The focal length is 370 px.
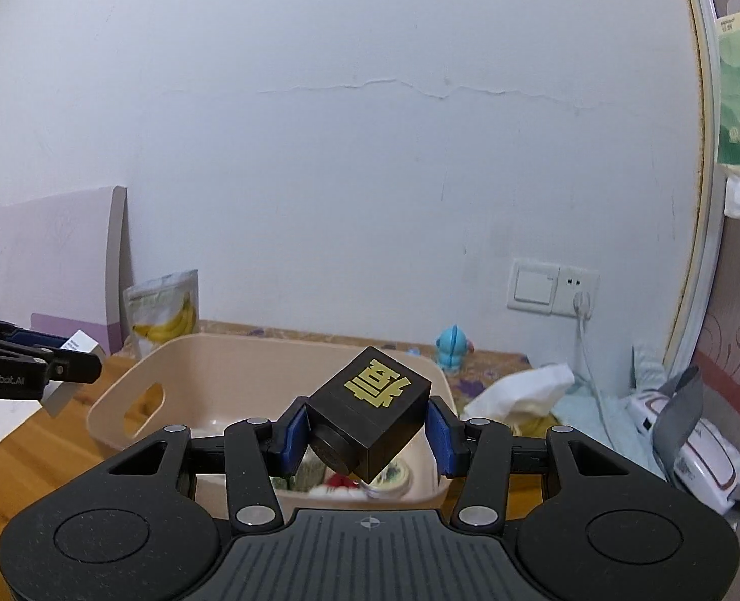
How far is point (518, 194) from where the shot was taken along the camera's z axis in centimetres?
58.4

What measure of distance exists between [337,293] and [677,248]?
26.89 inches

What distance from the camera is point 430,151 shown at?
0.583 meters

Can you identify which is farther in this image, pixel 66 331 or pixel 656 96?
pixel 66 331

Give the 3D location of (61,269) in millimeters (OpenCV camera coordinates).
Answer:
(-720, -82, 661)

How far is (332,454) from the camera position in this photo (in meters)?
0.123

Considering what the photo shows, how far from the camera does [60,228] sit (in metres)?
0.652

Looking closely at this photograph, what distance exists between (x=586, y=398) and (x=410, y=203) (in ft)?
1.382

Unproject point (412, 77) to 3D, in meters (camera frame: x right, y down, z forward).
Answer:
(0.071, -0.371, 0.547)

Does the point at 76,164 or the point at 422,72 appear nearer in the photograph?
the point at 422,72

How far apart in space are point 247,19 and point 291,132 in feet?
0.865

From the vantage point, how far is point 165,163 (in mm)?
643

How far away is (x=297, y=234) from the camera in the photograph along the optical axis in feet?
2.152

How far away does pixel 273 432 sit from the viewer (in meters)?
0.101

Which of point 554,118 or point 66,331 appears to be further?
point 66,331

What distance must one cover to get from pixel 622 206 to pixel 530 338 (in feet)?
1.003

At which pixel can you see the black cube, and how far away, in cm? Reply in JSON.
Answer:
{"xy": [371, 413], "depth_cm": 12.0}

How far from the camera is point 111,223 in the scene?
2.108 ft
